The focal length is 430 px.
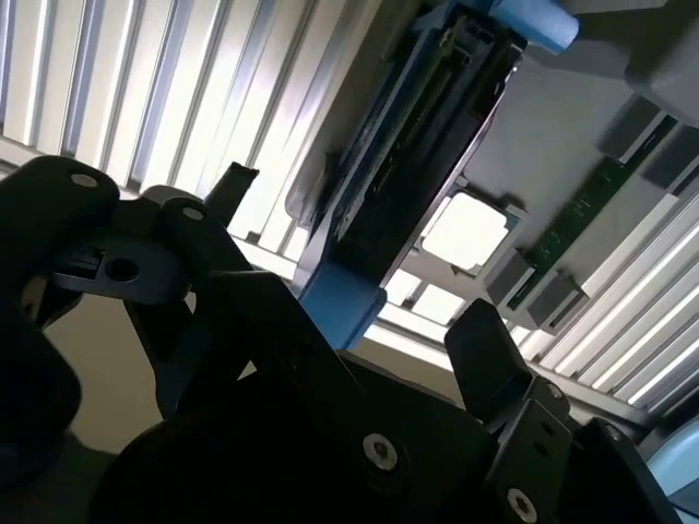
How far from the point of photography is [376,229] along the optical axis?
0.115 meters

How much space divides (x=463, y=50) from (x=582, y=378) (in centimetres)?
34.3

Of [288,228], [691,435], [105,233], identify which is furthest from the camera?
[691,435]

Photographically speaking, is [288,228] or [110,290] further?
[288,228]

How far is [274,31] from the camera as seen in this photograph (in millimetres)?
233

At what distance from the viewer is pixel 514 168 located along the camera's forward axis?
0.257 meters

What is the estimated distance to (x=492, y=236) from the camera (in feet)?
0.891

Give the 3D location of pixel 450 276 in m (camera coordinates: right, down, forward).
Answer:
(0.071, 0.012, 0.298)

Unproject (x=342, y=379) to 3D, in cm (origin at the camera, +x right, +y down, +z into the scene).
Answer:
(-0.1, 2.1, 7.6)

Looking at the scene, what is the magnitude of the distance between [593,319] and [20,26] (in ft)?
1.356

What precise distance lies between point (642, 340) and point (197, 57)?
0.372 metres

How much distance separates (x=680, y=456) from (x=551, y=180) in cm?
25.9

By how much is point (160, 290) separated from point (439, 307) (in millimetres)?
253

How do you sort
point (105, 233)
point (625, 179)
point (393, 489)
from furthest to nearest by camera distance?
point (625, 179), point (105, 233), point (393, 489)

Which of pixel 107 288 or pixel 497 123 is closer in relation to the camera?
pixel 107 288

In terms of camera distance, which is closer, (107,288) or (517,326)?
(107,288)

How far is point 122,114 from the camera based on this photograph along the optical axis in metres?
0.257

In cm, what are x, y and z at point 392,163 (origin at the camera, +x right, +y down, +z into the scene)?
(1.1, -2.4, 10.7)

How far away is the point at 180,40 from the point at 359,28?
99 mm

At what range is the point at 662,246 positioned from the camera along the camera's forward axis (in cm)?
29.1

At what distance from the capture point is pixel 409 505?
64 mm

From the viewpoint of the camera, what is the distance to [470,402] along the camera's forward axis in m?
0.127

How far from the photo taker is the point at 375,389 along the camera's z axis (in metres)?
0.085
